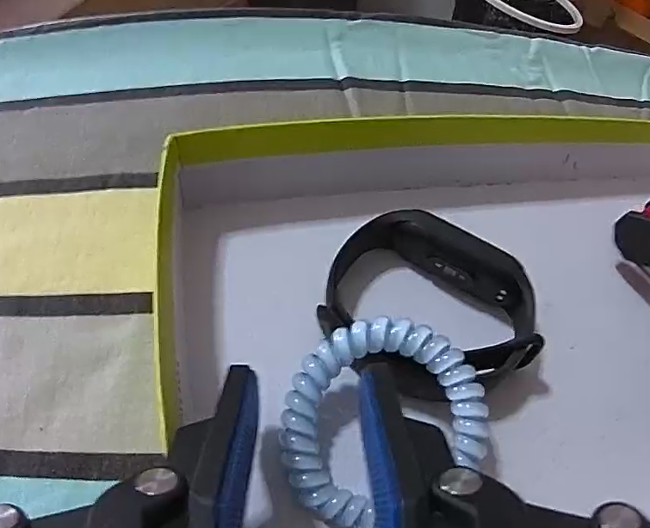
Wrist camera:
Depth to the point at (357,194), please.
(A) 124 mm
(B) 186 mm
(B) 186 mm

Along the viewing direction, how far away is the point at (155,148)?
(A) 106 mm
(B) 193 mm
(B) 193 mm

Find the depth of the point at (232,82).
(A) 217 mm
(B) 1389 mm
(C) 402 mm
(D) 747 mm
(A) 217 mm

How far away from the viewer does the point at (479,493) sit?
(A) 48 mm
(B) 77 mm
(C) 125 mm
(B) 77 mm

